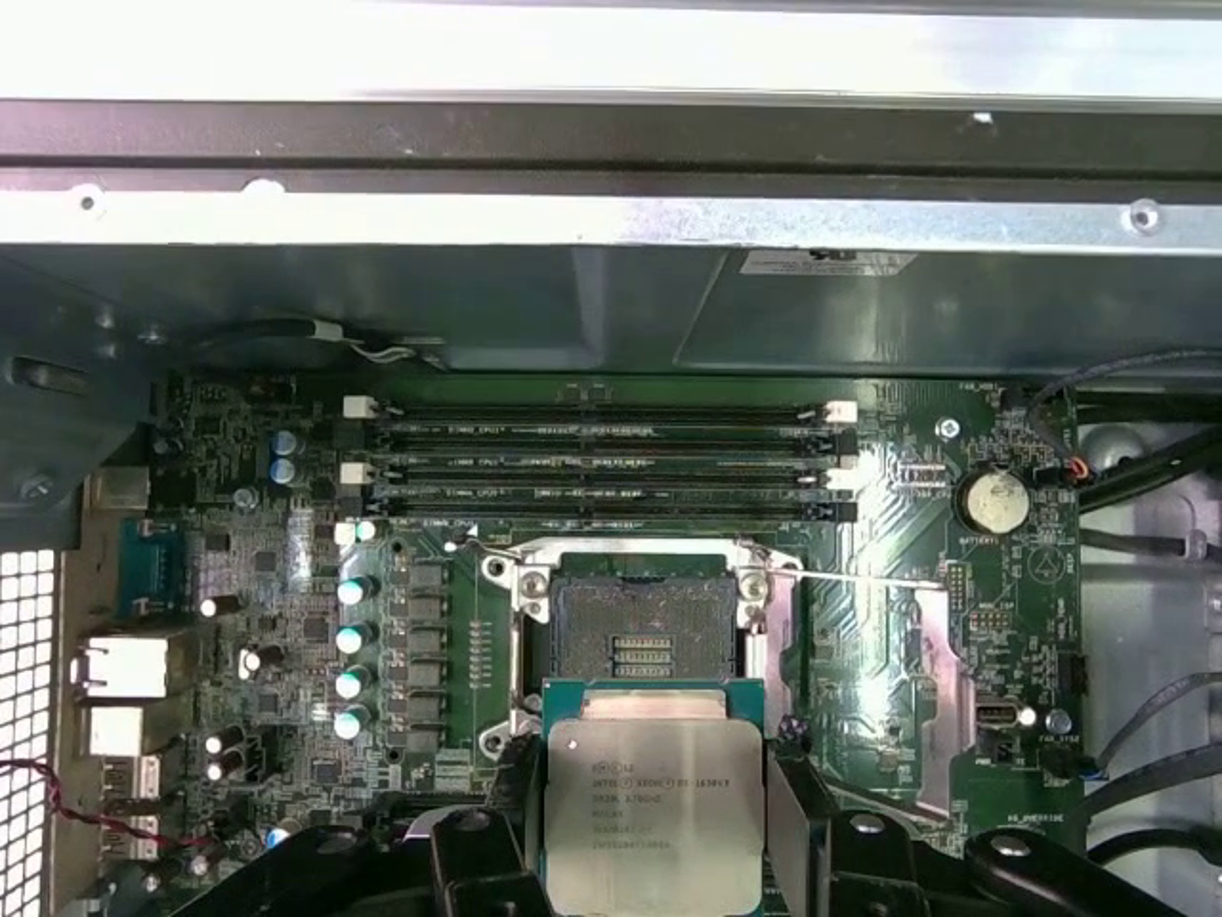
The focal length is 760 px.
Teleop here, how wide is the coin cell battery near column 995, row 501 so I can set the jaws?
a) 2.3 centimeters
b) 0.5 centimeters
c) 1.1 centimeters
d) 4.8 centimeters
Answer: a
how far between the coin cell battery near column 995, row 501 and the cpu socket near column 638, row 619
a) 6.3 centimeters
b) 12.0 centimeters
c) 23.0 centimeters
Answer: b
